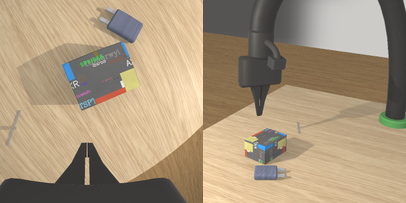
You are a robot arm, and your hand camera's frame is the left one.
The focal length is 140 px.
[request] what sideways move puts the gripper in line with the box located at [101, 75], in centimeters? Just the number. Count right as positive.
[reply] +1.7
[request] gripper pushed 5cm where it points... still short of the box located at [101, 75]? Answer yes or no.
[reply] No.
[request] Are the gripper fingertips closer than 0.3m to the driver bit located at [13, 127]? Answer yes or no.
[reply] Yes.
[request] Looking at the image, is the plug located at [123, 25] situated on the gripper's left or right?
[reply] right
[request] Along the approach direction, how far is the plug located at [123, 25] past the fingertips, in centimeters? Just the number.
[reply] 5.6
